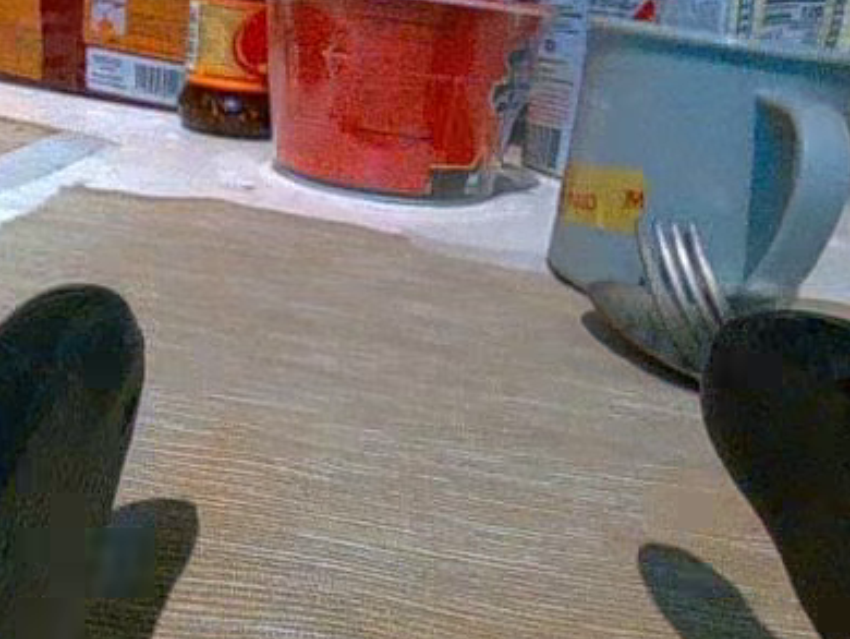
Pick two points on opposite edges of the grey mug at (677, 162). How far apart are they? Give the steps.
True size ≈ 7.8 cm
Endpoints: (572, 148), (848, 187)
Size in pixels = √((848 - 572)² + (187 - 148)²) = 279 px
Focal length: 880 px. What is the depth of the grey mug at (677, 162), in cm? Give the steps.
Depth = focal length · true size / size in pixels = 880 · 7.8 / 279 = 24.6 cm
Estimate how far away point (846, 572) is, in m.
0.08
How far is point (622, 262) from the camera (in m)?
0.25
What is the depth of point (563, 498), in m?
0.15
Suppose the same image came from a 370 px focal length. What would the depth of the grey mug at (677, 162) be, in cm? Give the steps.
Depth = focal length · true size / size in pixels = 370 · 7.8 / 279 = 10.3 cm
